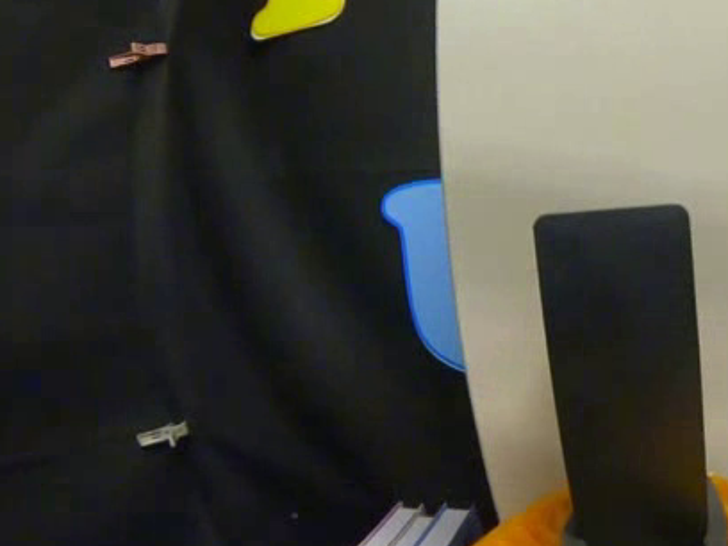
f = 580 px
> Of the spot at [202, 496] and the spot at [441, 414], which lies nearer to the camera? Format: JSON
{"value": "spot at [441, 414]"}
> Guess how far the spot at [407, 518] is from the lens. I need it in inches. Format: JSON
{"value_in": 20.1}
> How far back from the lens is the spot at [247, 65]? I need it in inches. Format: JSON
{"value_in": 33.8}
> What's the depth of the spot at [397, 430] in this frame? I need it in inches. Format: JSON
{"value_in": 32.0}
